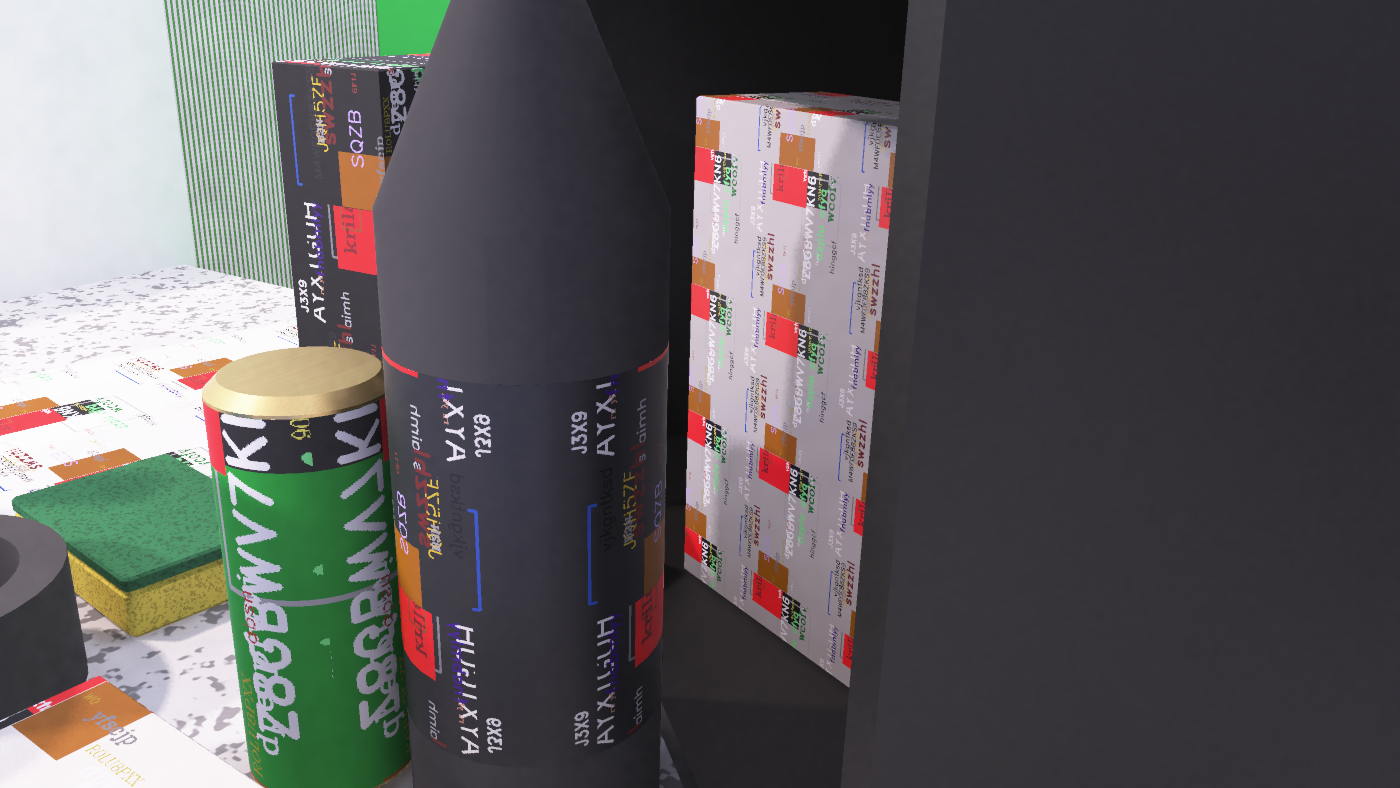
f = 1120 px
- The can at pixel (310,564) or the sponge at pixel (138,540), farther from camera?
- It would be the sponge.
- Depth estimate for the spot at pixel (1266,557), please. Use m.
- 0.224 m.
- What's the camera depth reading for the spot at pixel (757,621) in m?
- Looks like 0.432 m.
- I need the actual distance from the can at pixel (310,564) to the sponge at pixel (138,540), not the on-screen one. Use m.
- Close to 0.178 m.
